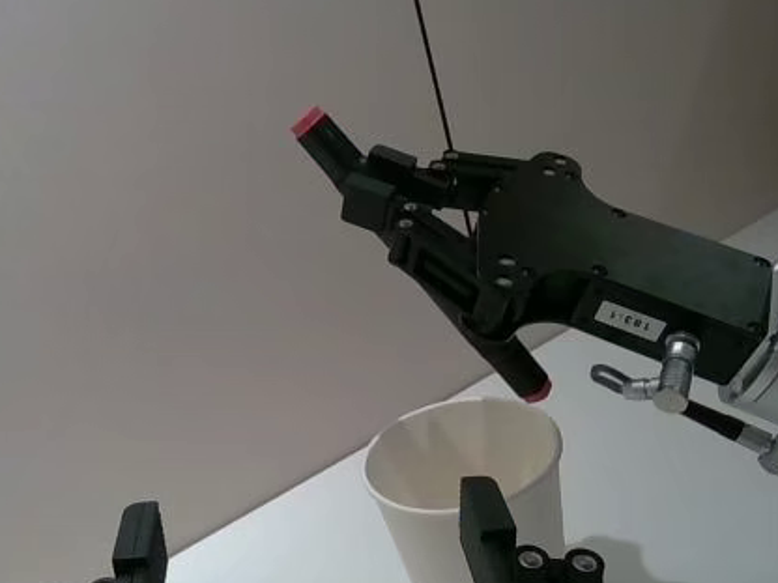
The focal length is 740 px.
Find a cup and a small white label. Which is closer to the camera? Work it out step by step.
Cup: pixel (447, 441), depth ~ 36.4 cm
Small white label: pixel (612, 314), depth ~ 23.6 cm
Comparison: 23.6 < 36.4
Answer: small white label
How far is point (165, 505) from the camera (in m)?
0.493
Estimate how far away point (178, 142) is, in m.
0.464
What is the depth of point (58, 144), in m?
0.431
